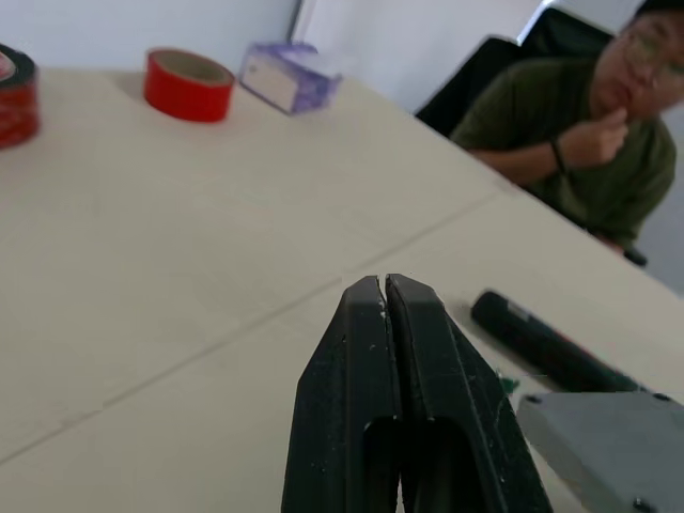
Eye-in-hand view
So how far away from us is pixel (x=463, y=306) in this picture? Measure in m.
Approx. 0.383 meters
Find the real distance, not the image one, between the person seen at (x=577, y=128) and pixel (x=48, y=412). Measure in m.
Approx. 0.900 meters
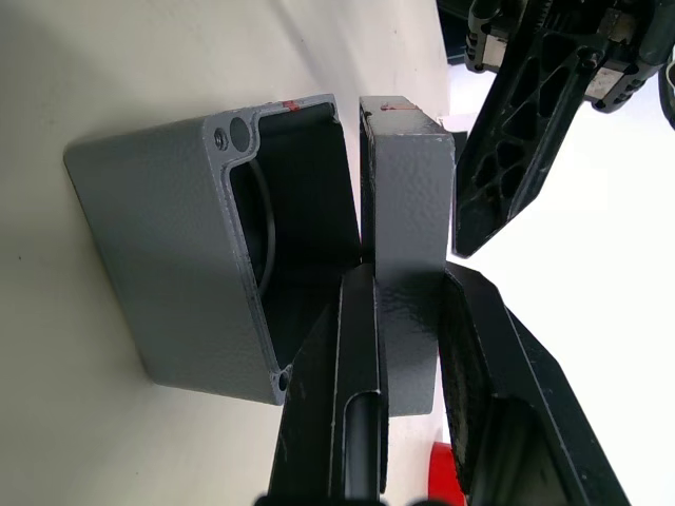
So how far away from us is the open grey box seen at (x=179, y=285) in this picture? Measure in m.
Approx. 0.095 meters
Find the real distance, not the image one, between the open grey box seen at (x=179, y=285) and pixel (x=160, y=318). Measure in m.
Approx. 0.012 meters
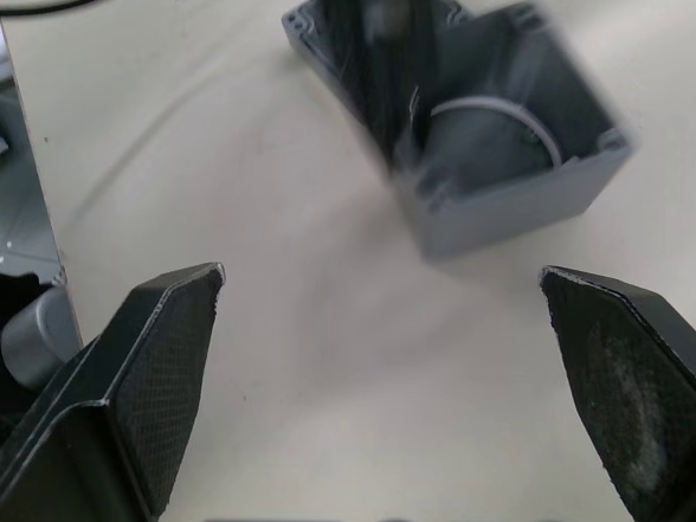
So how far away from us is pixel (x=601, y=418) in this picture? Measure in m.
Approx. 0.080 meters
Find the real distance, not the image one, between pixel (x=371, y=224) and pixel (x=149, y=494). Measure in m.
Approx. 0.144 meters
